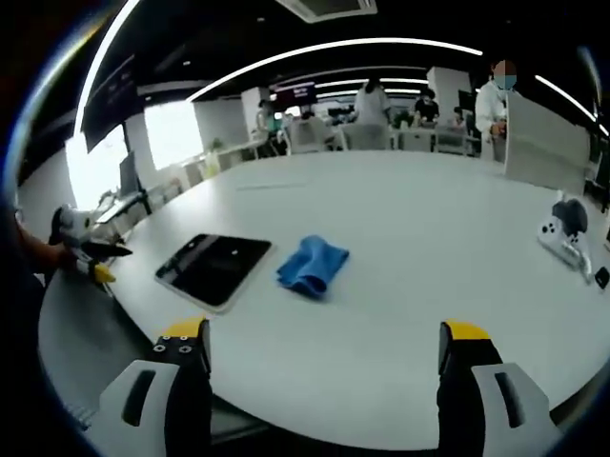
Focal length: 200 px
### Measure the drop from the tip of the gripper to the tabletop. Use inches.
3.1 inches

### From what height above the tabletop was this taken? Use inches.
7.6 inches

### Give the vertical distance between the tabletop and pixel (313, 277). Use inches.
1.1 inches

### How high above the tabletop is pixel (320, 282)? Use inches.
1.0 inches

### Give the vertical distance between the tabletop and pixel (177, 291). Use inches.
0.0 inches

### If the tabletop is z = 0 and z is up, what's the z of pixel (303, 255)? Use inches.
0.6 inches

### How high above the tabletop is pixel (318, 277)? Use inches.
1.2 inches

